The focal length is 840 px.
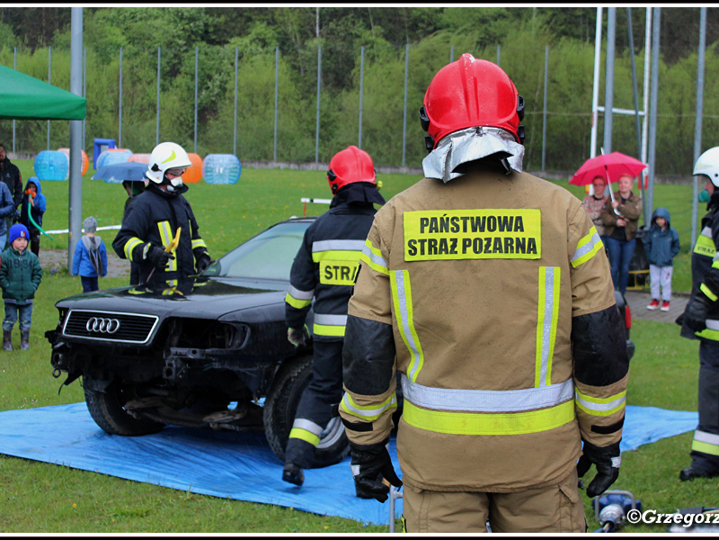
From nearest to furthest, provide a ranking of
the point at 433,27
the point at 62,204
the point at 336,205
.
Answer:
the point at 336,205, the point at 62,204, the point at 433,27

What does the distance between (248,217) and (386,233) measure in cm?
2208

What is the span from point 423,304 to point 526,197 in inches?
16.8

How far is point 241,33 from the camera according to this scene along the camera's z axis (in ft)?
115

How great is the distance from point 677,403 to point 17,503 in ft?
17.8

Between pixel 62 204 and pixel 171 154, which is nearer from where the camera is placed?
pixel 171 154

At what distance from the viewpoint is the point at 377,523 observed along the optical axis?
4387 millimetres

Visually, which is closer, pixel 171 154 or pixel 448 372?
pixel 448 372

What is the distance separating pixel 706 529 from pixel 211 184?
2591cm

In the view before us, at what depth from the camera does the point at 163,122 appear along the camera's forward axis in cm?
2984

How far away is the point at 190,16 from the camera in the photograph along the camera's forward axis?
3410 centimetres

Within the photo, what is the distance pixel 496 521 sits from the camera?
98.0 inches

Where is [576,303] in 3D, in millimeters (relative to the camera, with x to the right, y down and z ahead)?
(618, 96, 2384)

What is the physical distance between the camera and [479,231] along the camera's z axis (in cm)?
238

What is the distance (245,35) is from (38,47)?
27.3 ft

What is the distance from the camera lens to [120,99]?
30.4 metres

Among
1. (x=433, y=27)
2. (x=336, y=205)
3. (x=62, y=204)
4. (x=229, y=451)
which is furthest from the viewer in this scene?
(x=433, y=27)

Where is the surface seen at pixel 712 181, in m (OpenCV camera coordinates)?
(2.16, -0.54, 5.13)

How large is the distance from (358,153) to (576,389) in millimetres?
2726

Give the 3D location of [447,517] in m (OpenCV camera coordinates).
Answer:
(0.25, 0.71, 2.41)

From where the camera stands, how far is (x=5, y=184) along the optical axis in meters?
11.5

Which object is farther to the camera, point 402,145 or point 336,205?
point 402,145

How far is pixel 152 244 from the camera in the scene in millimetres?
6134
